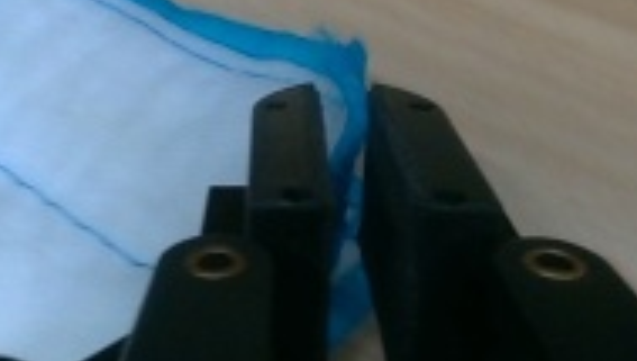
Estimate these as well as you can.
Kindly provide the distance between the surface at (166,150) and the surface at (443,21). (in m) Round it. From the surface at (166,150) to the surface at (443,21) it is 0.07 meters.
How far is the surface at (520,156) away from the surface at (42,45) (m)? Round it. The distance from the surface at (520,156) to the surface at (42,45) is 0.09 meters.
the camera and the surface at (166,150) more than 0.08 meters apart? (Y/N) Y
